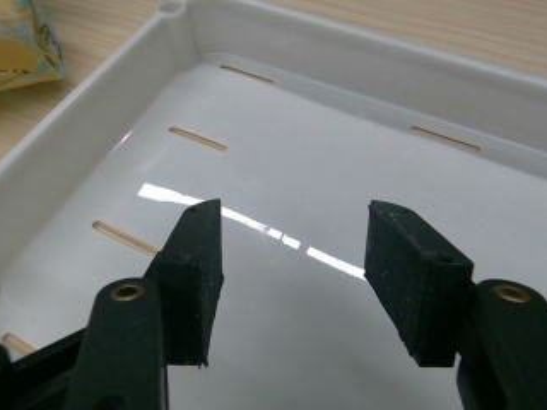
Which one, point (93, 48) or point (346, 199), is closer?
point (346, 199)

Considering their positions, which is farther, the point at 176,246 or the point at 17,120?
the point at 17,120

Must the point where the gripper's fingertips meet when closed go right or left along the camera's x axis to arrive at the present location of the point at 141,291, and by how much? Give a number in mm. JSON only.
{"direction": "left", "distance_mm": 30}

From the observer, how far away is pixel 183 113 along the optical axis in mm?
204

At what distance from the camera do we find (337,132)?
0.645ft

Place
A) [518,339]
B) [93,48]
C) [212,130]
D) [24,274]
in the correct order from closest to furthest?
[518,339] → [24,274] → [212,130] → [93,48]

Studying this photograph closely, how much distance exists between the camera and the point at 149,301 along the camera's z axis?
6.4 centimetres

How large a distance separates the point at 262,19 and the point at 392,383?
18.2 cm

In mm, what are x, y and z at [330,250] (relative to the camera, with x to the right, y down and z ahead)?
(25, 20, 162)

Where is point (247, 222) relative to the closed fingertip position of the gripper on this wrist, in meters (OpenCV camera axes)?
(-0.018, 0.002, 0.057)

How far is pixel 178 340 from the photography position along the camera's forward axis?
72mm

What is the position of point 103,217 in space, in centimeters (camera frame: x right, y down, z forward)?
(-7.9, 0.6, 17.0)

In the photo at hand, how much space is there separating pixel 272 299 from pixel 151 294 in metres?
0.09

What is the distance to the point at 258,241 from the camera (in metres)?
0.17

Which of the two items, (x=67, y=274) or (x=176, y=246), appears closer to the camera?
(x=176, y=246)

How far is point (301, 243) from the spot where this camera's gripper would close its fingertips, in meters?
0.05

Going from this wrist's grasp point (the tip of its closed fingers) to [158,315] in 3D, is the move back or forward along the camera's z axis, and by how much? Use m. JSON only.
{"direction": "back", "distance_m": 0.052}

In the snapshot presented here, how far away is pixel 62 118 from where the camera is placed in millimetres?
157

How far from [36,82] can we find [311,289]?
0.19 metres

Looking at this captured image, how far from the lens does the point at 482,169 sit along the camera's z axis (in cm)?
18.4

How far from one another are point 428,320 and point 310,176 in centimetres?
11.6

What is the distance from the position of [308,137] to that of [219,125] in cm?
4.8

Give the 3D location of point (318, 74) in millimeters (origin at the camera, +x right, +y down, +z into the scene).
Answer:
(25, -73, 207)

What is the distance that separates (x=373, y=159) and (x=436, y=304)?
125 mm

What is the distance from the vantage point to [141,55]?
18.6 centimetres

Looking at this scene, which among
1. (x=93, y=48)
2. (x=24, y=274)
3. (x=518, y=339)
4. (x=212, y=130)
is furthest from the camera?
(x=93, y=48)

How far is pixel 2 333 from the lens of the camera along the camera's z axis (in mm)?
144
